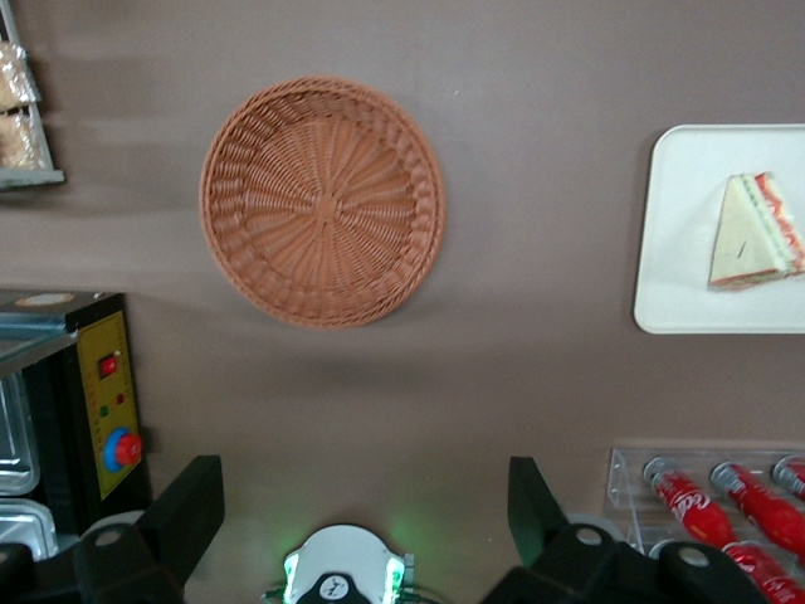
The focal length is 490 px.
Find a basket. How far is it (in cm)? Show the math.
Location: (323, 203)
Endpoints: (322, 77), (322, 327)
Size in the image = 327 − 77 = 250 px
Physical size ≈ 29.1 cm
Distance from the camera = focal length × physical size ÷ size in the image = 490 × 29.1 ÷ 250 = 57.0 cm
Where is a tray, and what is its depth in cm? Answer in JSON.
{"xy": [686, 227], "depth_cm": 62.4}
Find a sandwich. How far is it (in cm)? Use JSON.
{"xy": [755, 232], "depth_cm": 56.7}
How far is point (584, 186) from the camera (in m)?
0.62
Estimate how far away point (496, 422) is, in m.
0.70
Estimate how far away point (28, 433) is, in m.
0.59
